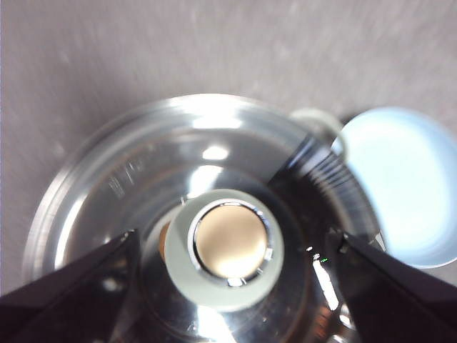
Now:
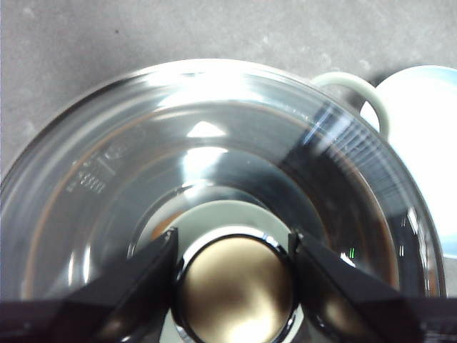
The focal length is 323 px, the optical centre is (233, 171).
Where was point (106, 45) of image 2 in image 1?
[127, 85]
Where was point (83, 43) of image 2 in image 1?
[108, 84]
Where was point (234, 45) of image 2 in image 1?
[231, 89]
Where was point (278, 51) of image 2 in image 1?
[267, 94]
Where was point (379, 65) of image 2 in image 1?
[349, 108]
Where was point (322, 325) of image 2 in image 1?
on the gripper
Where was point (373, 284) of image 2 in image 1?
on the gripper
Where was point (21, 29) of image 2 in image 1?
[58, 70]
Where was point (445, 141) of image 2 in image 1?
[405, 171]
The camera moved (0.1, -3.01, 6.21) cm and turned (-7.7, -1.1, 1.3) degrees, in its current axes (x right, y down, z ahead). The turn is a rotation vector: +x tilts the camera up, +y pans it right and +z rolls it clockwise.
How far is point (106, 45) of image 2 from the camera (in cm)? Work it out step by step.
In image 1: (127, 85)
Lens distortion: small
Without the rotation = (127, 85) rotated by (7.7, 1.1, -1.3) degrees = (127, 40)
Disparity in x = 127 − 106 = 21 px
Pixels from centre = 127 − 233 = -106 px
Depth = (focal length × move right − pixels from centre × move ahead) / disparity = (323 × 0.1 − (-106) × 6.21) / 21 = (32.3 − (-658.26)) / 21 = 690.56 / 21 = 32.9 cm
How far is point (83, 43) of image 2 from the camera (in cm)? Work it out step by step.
In image 1: (108, 84)
Lens distortion: small
Without the rotation = (108, 84) rotated by (7.7, 1.1, -1.3) degrees = (107, 39)
Disparity in x = 107 − 83 = 24 px
Pixels from centre = 107 − 233 = -126 px
Depth = (focal length × move right − pixels from centre × move ahead) / disparity = (323 × 0.1 − (-126) × 6.21) / 24 = (32.3 − (-782.46)) / 24 = 814.76 / 24 = 33.9 cm
